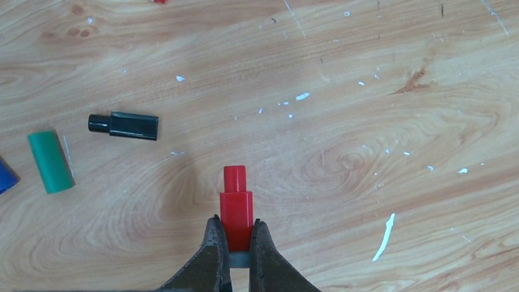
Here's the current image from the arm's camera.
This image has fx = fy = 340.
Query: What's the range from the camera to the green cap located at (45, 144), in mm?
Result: Its depth is about 164 mm.
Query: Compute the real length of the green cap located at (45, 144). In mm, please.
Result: Around 30 mm, longest side.
